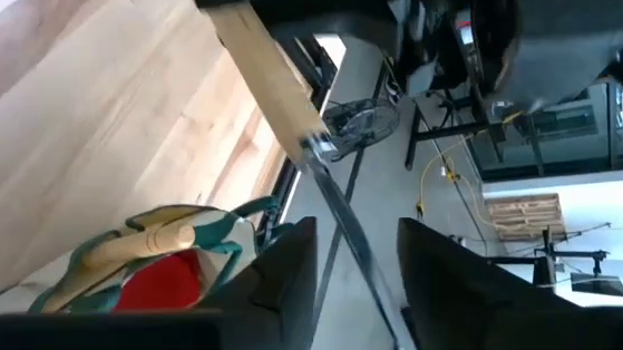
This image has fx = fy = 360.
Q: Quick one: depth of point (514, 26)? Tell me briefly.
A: Somewhere near 0.12 m.
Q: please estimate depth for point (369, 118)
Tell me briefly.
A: 1.79 m, roughly.
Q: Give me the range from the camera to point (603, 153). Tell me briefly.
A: Close to 4.21 m.
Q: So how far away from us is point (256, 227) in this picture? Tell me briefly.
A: Maybe 0.35 m.
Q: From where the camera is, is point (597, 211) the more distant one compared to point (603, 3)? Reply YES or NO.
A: YES
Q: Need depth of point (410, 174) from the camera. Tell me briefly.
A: Depth: 3.35 m.
